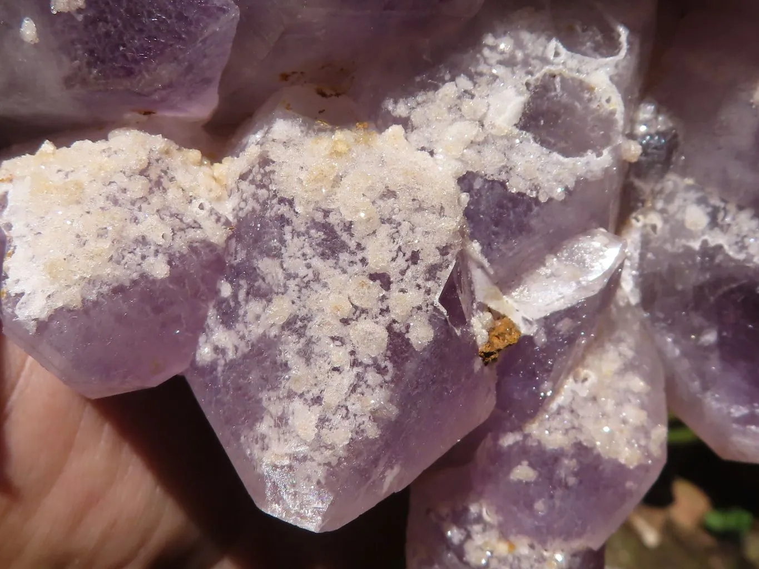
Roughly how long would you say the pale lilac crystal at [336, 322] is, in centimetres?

4.1 centimetres

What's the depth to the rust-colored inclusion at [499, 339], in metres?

0.106 metres

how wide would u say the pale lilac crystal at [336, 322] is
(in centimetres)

2.7 centimetres

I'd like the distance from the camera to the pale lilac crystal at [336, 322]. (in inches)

3.9 inches

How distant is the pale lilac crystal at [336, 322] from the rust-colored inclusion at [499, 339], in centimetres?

1.9 centimetres

